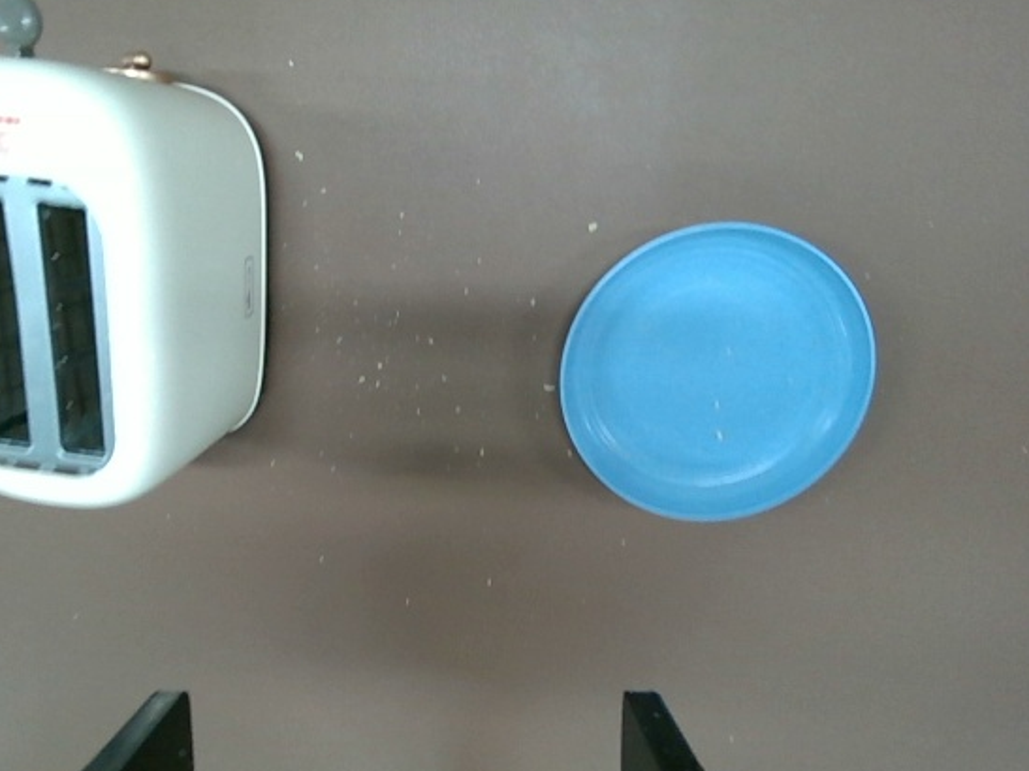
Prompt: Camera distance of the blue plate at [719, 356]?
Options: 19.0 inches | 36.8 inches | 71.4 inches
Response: 19.0 inches

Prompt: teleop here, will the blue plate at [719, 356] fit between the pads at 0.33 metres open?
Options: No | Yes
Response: Yes

